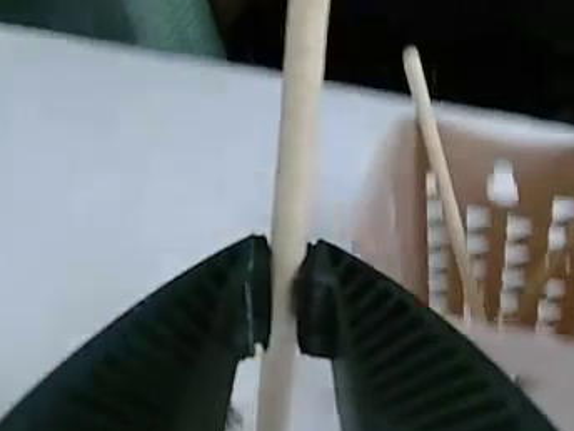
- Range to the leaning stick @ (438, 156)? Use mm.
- 266mm, roughly.
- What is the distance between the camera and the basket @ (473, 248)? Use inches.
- 11.8in from the camera.
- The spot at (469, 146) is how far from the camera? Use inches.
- 10.7in from the camera.
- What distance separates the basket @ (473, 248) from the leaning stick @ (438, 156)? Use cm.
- About 5.0cm apart.
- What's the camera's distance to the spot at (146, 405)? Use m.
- Approximately 0.091m.
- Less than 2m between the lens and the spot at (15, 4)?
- yes
